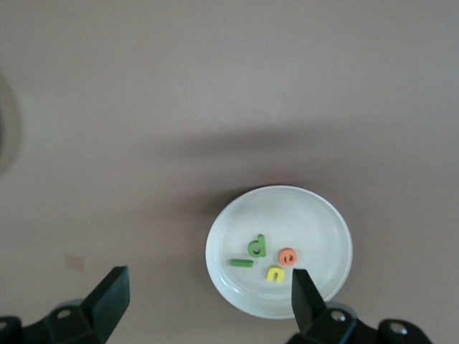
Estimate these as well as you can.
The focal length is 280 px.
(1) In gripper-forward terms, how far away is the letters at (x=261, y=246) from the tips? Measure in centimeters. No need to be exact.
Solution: Roughly 22 centimeters.
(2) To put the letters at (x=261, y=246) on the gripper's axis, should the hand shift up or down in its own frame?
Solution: Move the gripper down.
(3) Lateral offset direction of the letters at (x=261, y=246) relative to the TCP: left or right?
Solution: From what I can see, right.
